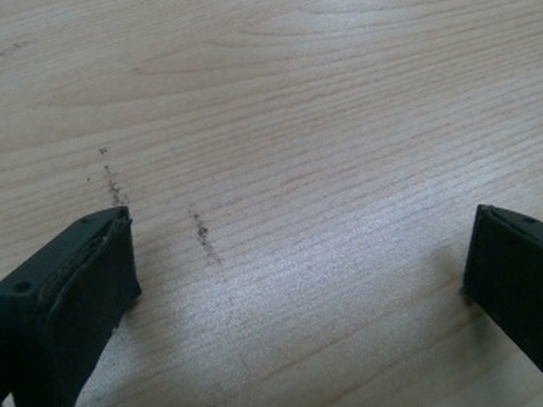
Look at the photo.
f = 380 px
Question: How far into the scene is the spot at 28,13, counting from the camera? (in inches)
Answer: About 5.5 inches.

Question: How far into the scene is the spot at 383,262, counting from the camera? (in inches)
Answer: About 4.1 inches.

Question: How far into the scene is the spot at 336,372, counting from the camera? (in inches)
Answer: About 3.7 inches.

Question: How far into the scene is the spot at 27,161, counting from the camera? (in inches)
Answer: About 4.6 inches.

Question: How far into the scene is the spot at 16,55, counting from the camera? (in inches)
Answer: About 5.2 inches.

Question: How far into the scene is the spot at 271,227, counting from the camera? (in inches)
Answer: About 4.3 inches.

